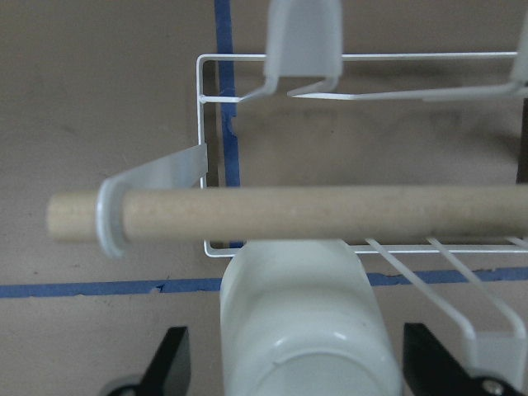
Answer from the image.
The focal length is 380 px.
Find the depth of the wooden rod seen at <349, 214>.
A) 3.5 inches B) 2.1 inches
A) 3.5 inches
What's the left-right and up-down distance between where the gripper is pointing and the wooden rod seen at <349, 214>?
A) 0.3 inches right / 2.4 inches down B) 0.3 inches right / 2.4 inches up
B) 0.3 inches right / 2.4 inches up
